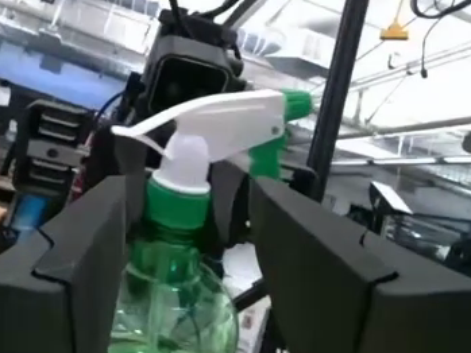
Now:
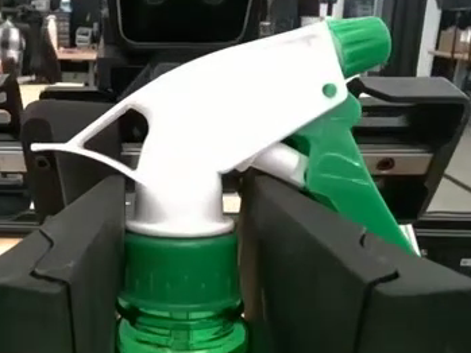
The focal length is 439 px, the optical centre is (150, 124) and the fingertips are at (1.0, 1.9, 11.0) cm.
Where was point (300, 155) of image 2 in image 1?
[251, 159]
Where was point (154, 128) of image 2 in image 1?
[180, 129]
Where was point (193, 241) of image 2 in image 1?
[190, 197]
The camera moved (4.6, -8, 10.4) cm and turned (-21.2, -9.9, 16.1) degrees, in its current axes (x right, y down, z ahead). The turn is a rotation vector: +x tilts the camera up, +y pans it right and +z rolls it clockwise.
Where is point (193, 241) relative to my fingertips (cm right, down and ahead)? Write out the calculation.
Match in image 1: (190, 197)
Lens distortion: small
Corrected for the turn = (190, 197) rotated by (21.2, 9.9, -16.1) degrees = (266, 8)
Shift in y = 8 - 241 = -233 px
Pixels from centre = 8 - 124 = -116 px
Depth = (focal length · move down - pixels from centre · move ahead) / shift = (439 · (-8) - (-116) · 10.4) / (-233) = (-3512 - (-1206.4)) / (-233) = -2305.6 / (-233) = 9.9 cm
Right of the camera = (x - centre x) · depth / focal length = (193 - 150) · 9.9 / 439 = 1.0 cm
Down from the camera = (y - centre y) · depth / focal length = (241 - 124) · 9.9 / 439 = 2.6 cm
From the fingertips = (right, down, depth) - fingertips = (1.0, 2.6, 9.9) - (1.0, 1.9, 11.0) = (0.0, 0.7, -1.1) cm
Would closing now pinch that exact spot? yes
